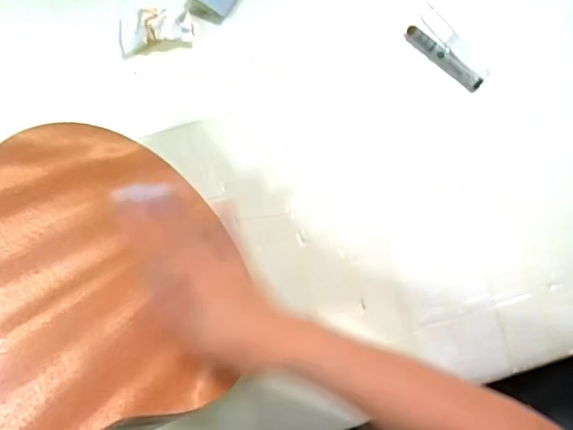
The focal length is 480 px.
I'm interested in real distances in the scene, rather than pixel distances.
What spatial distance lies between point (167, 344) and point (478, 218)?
340 millimetres

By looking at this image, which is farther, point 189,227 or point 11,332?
point 189,227

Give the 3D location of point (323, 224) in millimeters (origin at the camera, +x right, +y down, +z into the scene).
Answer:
(37, 10, 476)

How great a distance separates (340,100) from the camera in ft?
1.659

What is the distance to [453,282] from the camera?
475 millimetres

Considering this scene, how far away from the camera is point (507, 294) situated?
18.69 inches

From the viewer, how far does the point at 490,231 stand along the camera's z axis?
492 mm

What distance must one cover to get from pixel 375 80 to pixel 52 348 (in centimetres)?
38.5

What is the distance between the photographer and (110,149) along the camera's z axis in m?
0.384

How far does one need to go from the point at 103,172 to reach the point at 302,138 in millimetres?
208

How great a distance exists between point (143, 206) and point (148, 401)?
0.141 metres

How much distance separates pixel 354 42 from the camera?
50.7 centimetres

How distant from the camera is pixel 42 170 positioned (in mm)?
335

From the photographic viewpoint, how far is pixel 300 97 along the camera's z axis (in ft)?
1.654

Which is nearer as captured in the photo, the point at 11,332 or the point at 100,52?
the point at 11,332

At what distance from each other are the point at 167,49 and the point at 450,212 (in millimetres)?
336

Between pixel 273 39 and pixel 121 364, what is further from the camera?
pixel 273 39

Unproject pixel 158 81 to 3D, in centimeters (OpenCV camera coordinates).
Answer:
(-13.0, -13.5, 49.5)

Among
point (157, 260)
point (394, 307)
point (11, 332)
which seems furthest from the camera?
point (394, 307)

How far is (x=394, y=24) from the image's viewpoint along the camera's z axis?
505mm

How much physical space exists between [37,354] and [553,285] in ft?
1.496

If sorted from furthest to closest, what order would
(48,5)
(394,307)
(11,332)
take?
(48,5) > (394,307) > (11,332)

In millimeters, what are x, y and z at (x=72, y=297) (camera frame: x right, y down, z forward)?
(-132, 51, 302)
